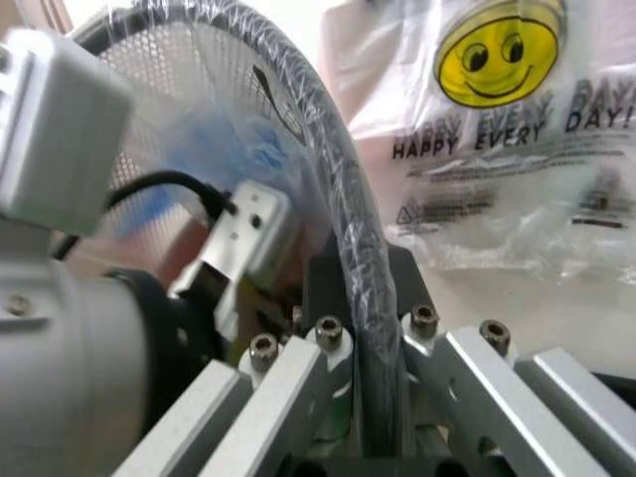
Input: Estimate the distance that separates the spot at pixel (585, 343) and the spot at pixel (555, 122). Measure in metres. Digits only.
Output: 0.228
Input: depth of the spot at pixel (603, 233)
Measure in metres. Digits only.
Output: 0.311
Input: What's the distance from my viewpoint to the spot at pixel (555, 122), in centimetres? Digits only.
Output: 30.9
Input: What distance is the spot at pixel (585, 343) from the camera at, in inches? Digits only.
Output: 15.7
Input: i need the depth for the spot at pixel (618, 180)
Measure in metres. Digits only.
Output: 0.293
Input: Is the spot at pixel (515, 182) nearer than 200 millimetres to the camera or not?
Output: no
